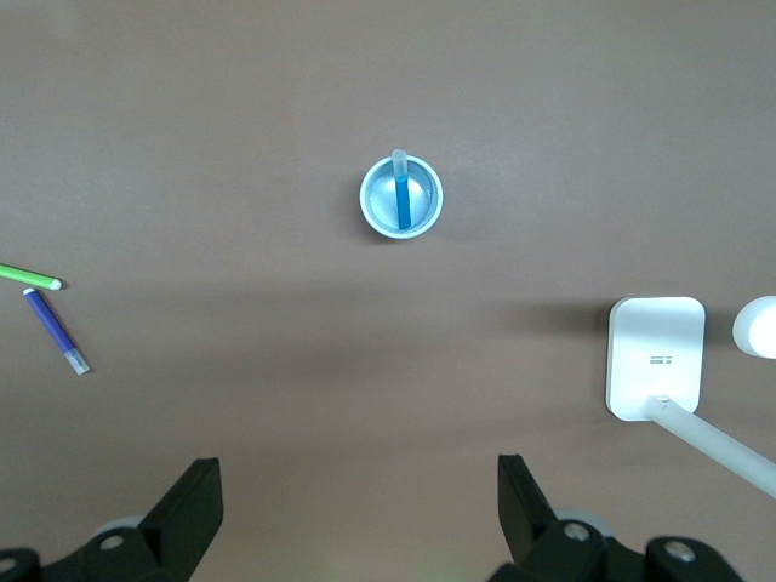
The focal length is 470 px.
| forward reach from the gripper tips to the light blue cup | 0.394 meters |
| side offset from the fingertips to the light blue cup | right: 0.056 meters |
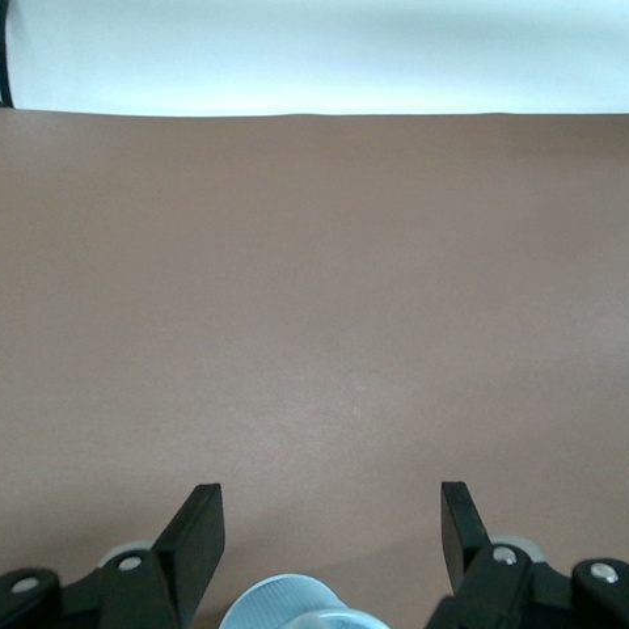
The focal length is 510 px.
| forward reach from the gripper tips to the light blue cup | 0.088 meters |
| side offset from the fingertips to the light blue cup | left: 0.028 meters |
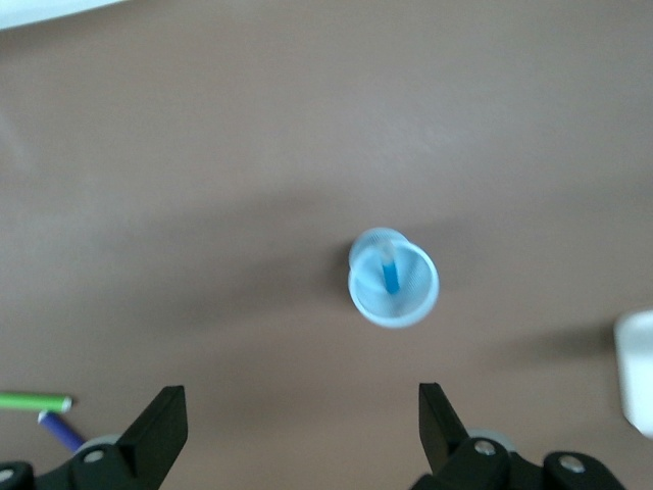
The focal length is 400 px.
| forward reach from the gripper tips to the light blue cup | 0.271 meters |
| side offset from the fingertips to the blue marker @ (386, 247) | right: 0.071 meters |
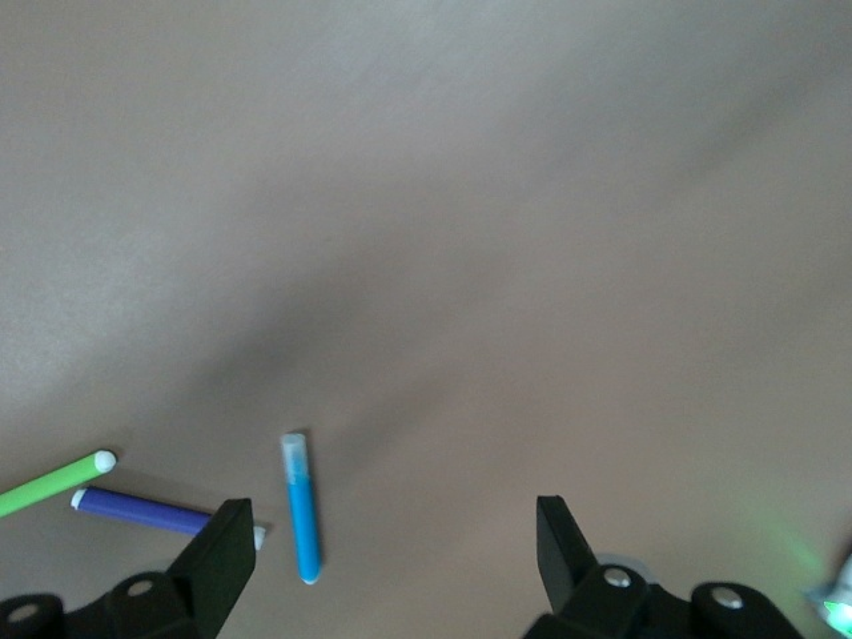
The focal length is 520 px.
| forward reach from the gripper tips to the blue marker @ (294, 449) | 0.192 meters |
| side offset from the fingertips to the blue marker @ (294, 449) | left: 0.081 meters |
